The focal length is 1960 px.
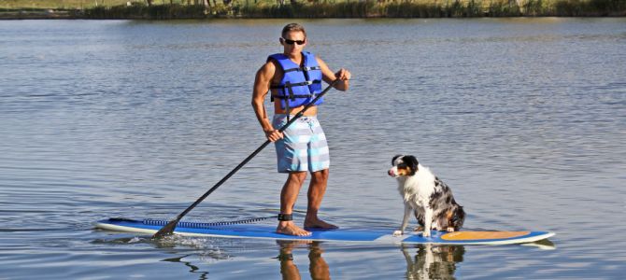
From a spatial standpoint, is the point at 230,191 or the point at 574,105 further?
the point at 574,105

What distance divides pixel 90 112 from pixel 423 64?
20350mm

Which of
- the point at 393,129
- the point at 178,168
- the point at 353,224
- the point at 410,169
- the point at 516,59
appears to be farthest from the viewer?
the point at 516,59

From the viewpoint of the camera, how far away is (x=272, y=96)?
52.4ft

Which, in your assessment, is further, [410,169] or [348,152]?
[348,152]

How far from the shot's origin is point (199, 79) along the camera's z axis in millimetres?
50769

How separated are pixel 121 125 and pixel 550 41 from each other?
43.5 m

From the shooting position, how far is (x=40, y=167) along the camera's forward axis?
77.5ft

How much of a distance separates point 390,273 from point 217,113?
69.5 feet

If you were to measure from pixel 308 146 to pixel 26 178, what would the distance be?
7.08 m

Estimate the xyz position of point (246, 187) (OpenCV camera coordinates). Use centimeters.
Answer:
(-72, 51, 2107)

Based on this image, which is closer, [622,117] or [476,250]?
[476,250]

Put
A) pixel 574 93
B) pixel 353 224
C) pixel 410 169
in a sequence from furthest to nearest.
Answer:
pixel 574 93
pixel 353 224
pixel 410 169

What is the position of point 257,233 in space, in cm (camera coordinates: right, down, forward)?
(-47, 79, 1659)

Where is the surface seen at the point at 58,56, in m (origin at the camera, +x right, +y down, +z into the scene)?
(-9.51, -3.12, 73.25)

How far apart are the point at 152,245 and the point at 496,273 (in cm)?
346

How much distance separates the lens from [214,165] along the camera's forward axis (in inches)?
942

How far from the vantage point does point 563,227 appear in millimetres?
17091

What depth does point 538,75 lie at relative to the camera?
4737cm

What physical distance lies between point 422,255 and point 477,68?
36.7 metres

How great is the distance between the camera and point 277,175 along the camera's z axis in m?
22.4

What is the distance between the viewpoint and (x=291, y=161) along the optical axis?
51.8 ft

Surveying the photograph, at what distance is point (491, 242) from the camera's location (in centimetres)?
1566
